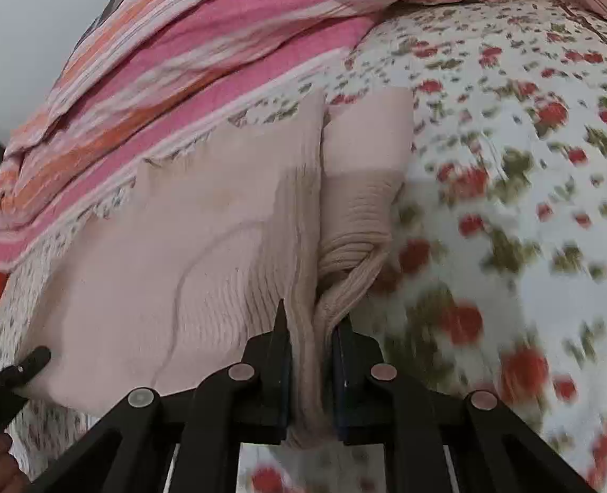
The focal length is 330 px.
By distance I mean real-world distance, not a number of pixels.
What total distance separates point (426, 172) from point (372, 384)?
0.131 meters

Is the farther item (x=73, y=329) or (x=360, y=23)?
(x=360, y=23)

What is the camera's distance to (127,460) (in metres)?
0.045

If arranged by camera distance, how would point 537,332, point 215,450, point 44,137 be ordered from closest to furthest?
point 215,450, point 537,332, point 44,137

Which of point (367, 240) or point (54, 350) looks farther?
point (54, 350)

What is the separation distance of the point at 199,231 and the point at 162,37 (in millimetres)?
336

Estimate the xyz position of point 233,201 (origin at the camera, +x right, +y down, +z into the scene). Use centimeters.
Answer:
(-4.3, -2.8, 19.8)

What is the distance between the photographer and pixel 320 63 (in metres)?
0.328

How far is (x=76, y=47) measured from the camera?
417mm

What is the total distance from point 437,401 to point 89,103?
0.590 metres

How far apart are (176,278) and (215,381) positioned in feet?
0.392

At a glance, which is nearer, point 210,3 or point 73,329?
point 73,329

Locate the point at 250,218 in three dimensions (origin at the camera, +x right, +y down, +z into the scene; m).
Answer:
(-0.029, -0.015, 0.178)

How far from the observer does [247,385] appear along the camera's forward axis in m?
0.071

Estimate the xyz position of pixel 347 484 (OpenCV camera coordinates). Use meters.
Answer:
(0.017, 0.096, 0.105)

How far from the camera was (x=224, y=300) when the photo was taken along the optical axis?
0.151 meters

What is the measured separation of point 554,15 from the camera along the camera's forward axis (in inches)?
7.88

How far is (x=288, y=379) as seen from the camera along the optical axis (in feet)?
0.256

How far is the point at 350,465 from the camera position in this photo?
0.107 metres

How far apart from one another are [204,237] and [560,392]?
0.194 meters

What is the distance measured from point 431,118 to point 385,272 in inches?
4.70

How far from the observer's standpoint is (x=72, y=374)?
0.187m

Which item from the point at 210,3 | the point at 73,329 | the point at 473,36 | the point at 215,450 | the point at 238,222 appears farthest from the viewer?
the point at 210,3
